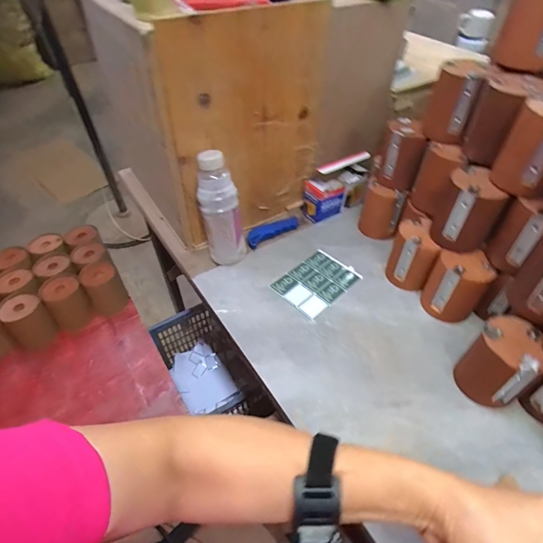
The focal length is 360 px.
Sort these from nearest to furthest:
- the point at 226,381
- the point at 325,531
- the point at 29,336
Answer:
the point at 325,531
the point at 29,336
the point at 226,381

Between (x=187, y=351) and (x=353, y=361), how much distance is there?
81.0 centimetres

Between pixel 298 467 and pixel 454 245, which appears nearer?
pixel 298 467

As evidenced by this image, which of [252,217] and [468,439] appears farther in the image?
[252,217]

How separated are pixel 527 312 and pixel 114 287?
0.822 m

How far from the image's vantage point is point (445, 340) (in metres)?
0.542

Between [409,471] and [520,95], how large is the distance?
457 millimetres

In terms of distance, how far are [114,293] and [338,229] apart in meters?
0.562

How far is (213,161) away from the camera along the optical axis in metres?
0.556

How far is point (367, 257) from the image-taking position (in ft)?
2.234

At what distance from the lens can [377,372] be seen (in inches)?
20.11

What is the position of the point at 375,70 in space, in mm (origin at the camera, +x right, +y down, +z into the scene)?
(193, -373, 661)

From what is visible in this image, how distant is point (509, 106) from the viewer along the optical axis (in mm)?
457

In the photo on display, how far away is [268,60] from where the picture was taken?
21.13 inches

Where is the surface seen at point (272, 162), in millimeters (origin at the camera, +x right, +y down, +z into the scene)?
(1, -204, 671)

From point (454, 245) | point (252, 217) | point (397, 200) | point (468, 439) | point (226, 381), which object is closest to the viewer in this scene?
point (468, 439)

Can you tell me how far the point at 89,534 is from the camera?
0.207 metres

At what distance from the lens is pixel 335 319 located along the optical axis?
57.5 centimetres

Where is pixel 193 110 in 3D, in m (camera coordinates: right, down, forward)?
(-0.115, -0.236, 0.524)

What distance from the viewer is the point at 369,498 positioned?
274mm

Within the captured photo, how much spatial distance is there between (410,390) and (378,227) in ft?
1.074

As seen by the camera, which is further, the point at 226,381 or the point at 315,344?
the point at 226,381

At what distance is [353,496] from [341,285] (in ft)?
1.269
